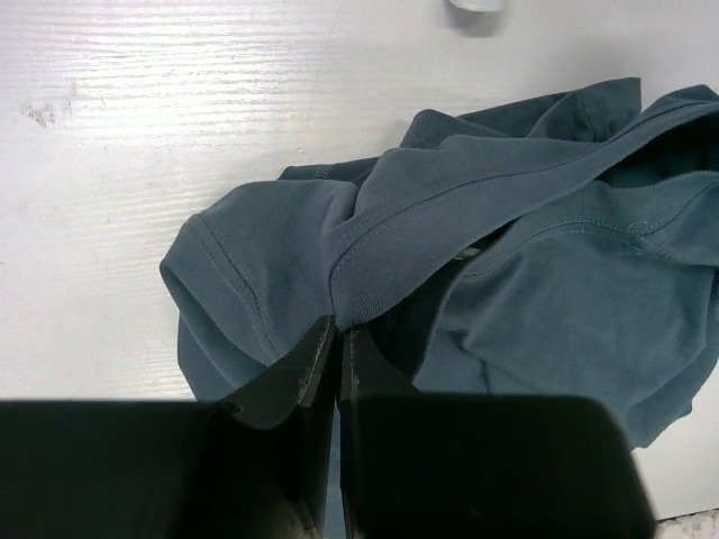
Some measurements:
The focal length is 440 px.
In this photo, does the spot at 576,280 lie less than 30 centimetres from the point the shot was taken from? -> Yes.
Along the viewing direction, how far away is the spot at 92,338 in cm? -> 25.1
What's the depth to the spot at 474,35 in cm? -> 25.0
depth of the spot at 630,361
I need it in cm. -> 22.8
